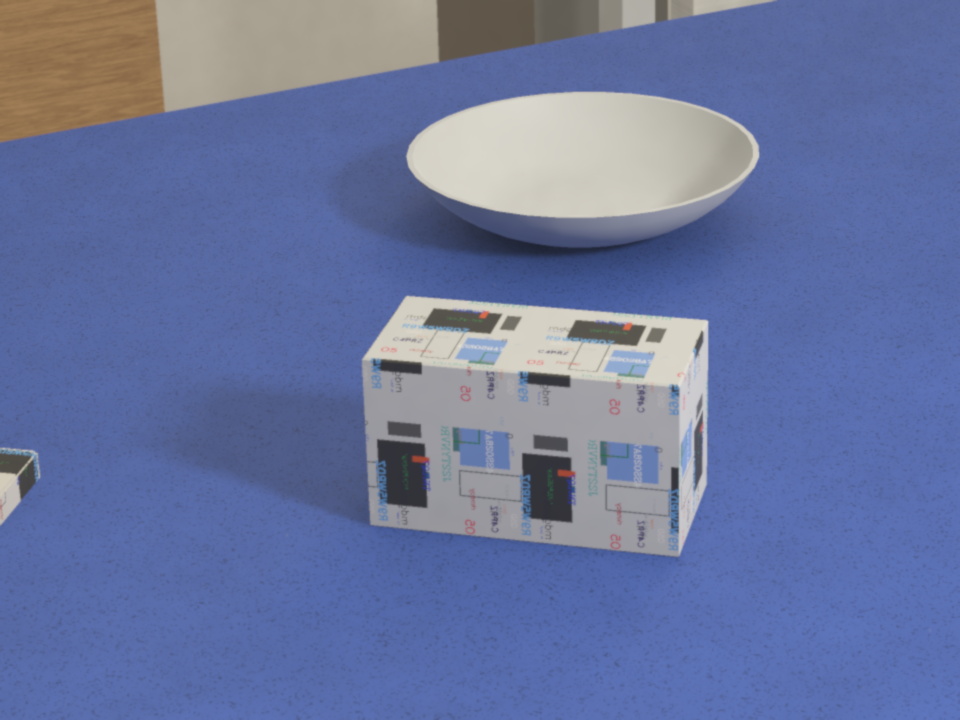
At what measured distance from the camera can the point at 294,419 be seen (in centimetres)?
116.2

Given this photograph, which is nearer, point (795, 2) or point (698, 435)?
point (698, 435)

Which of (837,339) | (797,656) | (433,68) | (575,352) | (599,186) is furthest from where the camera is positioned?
(433,68)

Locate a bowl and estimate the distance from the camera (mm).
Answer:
(583, 166), 1416 mm

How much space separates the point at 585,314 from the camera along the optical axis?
1.070 metres

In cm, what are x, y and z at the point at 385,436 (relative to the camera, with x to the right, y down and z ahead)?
(-3.8, 3.1, 105.1)

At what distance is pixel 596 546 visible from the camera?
1048 mm

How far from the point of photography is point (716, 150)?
138.7 centimetres

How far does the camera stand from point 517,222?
128.5cm

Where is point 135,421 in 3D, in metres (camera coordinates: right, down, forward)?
(-0.154, 0.027, 1.165)

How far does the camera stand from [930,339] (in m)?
1.220

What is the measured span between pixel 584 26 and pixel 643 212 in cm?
159.2

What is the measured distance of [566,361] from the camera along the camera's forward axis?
103.0cm

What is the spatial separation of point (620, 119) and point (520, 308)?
372 mm

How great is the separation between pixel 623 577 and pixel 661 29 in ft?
2.252

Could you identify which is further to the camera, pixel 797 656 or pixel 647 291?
pixel 647 291

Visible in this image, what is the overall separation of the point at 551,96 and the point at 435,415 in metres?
0.430

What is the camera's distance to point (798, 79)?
1553mm
